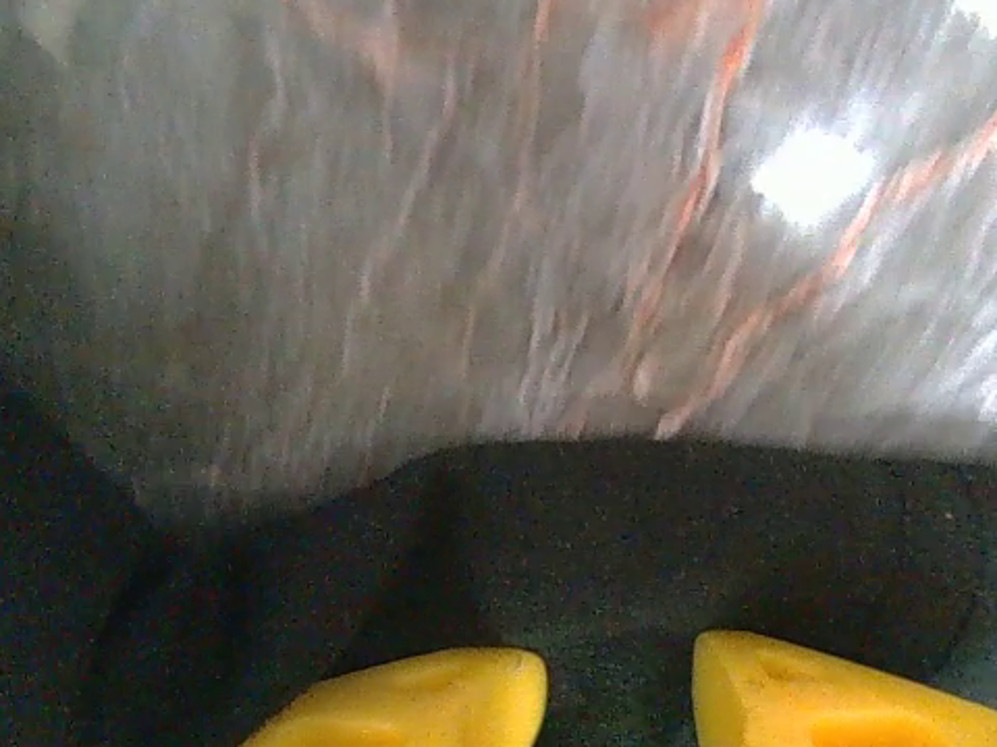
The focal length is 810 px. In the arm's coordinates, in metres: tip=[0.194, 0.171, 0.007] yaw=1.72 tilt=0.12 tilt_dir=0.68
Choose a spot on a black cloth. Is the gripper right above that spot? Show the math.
Black cloth: at (106, 650)
Spot straight below the gripper: (601, 663)
Error right in the image ≈ -0.039 m
Error up in the image ≈ 0.027 m
Image right, in the arm's axes = (cos(yaw), sin(yaw)) = (cos(1.72), sin(1.72)) = (-0.149, 0.989)
Image up, in the arm's axes = (-sin(yaw), cos(yaw)) = (-0.989, -0.149)
Move = error right × image right + error up × image up = -0.039 × (-0.149, 0.989) + 0.027 × (-0.989, -0.149) = (-0.021, -0.043) m
Target = tip + move = (0.194, 0.171) + (-0.021, -0.043) = (0.173, 0.128) m
Distance to move = √((-0.021)² + (-0.043)²) = 0.048 m
Lined up (within 0.02 m)? 0.048 ≥ 0.02, so no
